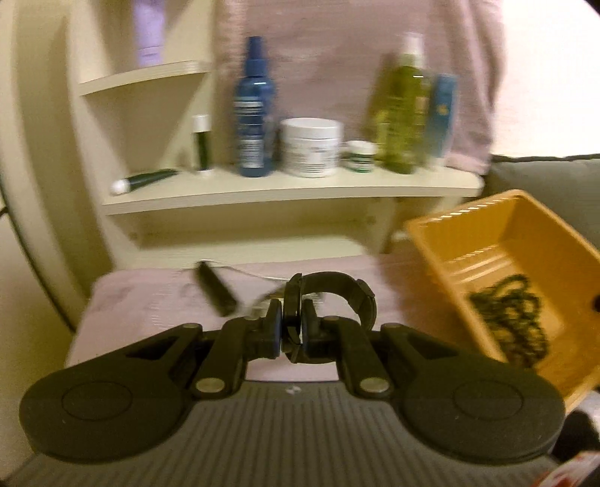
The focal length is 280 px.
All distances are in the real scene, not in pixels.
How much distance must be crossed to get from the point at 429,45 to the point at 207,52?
27.1 centimetres

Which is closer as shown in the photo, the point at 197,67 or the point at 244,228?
the point at 197,67

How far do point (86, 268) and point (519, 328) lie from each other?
1.962 feet

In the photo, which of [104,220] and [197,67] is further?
[104,220]

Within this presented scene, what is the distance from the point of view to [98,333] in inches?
8.28

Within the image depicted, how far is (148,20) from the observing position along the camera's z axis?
0.176m

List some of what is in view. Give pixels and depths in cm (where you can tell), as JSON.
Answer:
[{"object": "pink towel", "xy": [150, 300], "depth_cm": 25.6}, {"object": "white jar", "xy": [311, 148], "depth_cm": 27.1}, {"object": "black curved band", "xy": [349, 289]}, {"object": "orange tray", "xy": [469, 225], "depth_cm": 29.9}, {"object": "blue bottle", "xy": [253, 112], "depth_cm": 25.0}, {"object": "thin pale chain", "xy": [248, 272]}]

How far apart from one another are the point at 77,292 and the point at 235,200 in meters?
0.339

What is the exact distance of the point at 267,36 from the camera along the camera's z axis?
0.802ft

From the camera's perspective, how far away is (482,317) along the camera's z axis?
0.223 meters

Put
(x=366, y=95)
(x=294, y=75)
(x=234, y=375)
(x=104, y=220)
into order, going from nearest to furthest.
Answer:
(x=234, y=375), (x=104, y=220), (x=294, y=75), (x=366, y=95)

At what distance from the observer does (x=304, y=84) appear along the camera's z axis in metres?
0.280

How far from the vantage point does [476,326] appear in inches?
6.96

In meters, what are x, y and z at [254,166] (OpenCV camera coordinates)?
(-0.040, -0.073, 0.281)

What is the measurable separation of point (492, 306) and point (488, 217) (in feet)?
0.415

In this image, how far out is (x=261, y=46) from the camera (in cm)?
22.4

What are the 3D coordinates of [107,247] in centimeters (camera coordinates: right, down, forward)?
(-20.9, 1.1, 26.7)

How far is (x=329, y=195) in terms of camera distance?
0.279 metres
